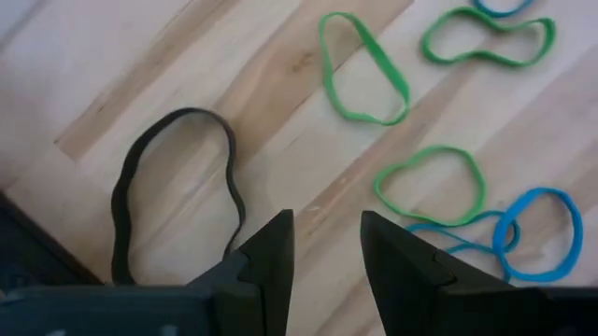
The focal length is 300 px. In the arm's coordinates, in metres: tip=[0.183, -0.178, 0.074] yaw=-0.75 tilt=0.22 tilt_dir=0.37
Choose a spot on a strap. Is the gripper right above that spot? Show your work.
Strap: at (375, 49)
Going straight down, the gripper lands at: (307, 185)
Gap right in the picture ~ 0.039 m
Gap up in the picture ~ 0.077 m
Picture right, in the arm's axes = (cos(yaw), sin(yaw)) = (cos(-0.75), sin(-0.75)) = (0.732, -0.682)
Picture up, in the arm's axes = (-sin(yaw), cos(yaw)) = (0.682, 0.732)
Move = gap right * picture right + gap up * picture up = 0.039 * (0.732, -0.682) + 0.077 * (0.682, 0.732) = (0.081, 0.030) m
Goal = tip + move = (0.183, -0.178) + (0.081, 0.030) = (0.264, -0.148) m
Length of the move = sqrt(0.081**2 + 0.030**2) = 0.086 m
Lined up (within 0.02 m)? 0.086 >= 0.02, so no
